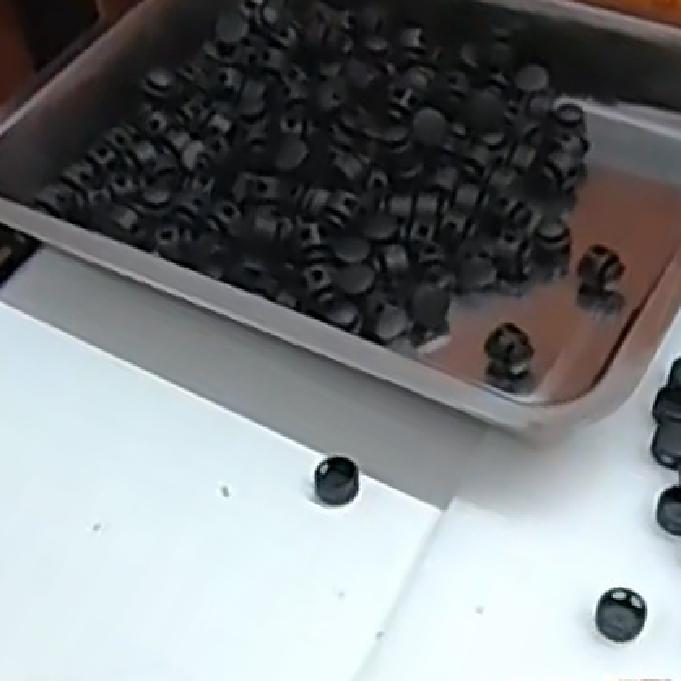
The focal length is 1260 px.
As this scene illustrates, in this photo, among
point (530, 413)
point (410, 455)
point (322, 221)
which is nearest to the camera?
point (530, 413)

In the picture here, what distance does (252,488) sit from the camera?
1.630ft

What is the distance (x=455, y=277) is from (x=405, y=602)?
0.487ft

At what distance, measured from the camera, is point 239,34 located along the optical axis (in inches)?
24.96

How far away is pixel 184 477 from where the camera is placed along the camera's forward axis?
1.646ft

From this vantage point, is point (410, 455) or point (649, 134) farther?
point (649, 134)

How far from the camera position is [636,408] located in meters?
0.48

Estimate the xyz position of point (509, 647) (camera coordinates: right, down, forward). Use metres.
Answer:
(0.059, 0.108, 0.434)

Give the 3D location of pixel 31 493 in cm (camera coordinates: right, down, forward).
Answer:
(-12.2, 6.1, 50.2)

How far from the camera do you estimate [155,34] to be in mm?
633

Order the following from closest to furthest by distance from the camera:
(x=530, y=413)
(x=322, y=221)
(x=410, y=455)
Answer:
(x=530, y=413), (x=410, y=455), (x=322, y=221)

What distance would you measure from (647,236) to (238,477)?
0.691ft

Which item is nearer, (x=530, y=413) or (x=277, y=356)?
(x=530, y=413)

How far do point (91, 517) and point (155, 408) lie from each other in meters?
0.05

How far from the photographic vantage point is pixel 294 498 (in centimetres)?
49.2

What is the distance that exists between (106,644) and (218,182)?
21.8 cm

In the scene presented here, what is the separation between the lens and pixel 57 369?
53.8 cm

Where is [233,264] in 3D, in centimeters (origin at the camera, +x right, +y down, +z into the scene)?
(-4.6, -3.2, 54.5)

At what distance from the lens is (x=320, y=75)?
0.61 meters

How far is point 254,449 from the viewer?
1.670 ft

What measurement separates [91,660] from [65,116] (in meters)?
0.27

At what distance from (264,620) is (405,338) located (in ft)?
0.44

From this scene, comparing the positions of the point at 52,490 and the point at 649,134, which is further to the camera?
the point at 649,134
